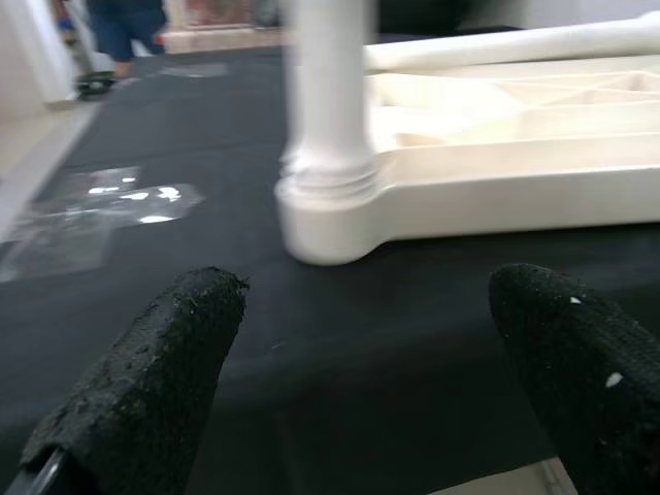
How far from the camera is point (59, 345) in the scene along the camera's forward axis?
7.49 inches

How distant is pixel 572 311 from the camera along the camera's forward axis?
0.07 meters

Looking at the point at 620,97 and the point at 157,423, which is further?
the point at 620,97

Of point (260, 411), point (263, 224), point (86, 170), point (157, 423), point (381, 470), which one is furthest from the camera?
point (86, 170)

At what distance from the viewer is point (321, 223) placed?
20.7cm

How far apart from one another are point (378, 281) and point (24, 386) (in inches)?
6.48

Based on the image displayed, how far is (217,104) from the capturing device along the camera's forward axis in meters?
0.51

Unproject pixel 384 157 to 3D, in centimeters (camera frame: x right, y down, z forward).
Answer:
(2.7, -5.0, 22.4)

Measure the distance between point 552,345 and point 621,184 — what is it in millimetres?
196

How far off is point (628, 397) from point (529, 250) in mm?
190

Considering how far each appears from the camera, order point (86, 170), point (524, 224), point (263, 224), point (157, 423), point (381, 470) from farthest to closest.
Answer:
point (86, 170)
point (263, 224)
point (524, 224)
point (381, 470)
point (157, 423)

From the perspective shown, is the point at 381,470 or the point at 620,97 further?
the point at 620,97

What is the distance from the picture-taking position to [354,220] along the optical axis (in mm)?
208

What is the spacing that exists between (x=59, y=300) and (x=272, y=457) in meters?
0.14

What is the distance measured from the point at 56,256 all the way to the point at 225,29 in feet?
3.43

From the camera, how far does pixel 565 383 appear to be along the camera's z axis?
0.232ft

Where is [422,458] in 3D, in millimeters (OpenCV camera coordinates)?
(44, 104, 207)

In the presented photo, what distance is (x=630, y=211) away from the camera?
237 mm

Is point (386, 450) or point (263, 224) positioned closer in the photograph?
point (386, 450)

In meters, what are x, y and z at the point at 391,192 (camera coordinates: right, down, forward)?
(0.029, -0.030, 0.214)

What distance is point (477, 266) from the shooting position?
8.82 inches

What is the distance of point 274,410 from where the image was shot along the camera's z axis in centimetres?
17.6

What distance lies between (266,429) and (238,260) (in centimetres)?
9.8
